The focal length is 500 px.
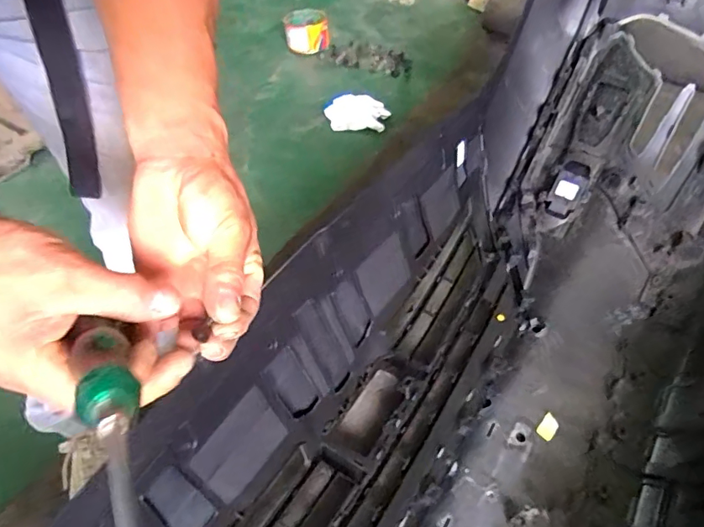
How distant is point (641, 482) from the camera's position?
2.571 feet

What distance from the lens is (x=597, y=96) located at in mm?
1071

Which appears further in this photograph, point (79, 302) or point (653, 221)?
point (653, 221)

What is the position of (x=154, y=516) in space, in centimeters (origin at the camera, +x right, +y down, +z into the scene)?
(-22.7, 29.2, 57.5)

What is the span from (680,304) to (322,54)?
1399 mm

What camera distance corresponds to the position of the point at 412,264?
36.76 inches

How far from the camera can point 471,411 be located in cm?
84.5

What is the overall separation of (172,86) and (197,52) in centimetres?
3.1

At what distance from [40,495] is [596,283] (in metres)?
1.06

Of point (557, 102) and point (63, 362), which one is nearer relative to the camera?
point (63, 362)

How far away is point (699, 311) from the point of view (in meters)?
0.92

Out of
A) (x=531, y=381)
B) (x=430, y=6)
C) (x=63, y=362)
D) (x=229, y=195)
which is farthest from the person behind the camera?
(x=430, y=6)

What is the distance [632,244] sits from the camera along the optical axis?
100.3cm

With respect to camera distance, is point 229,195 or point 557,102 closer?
point 229,195

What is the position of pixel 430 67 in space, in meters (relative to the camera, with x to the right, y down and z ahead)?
(0.313, -0.783, 1.990)

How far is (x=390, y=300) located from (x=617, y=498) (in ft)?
1.54

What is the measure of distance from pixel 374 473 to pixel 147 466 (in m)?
0.35

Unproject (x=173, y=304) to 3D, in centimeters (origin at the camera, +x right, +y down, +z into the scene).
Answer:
(-10.2, 2.3, 28.5)

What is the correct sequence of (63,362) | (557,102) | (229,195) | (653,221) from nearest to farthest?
(63,362)
(229,195)
(653,221)
(557,102)

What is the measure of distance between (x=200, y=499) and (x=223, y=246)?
0.46 metres

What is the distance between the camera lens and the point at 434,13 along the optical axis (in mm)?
2255

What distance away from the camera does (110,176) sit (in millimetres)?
573

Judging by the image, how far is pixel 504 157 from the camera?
112.8cm
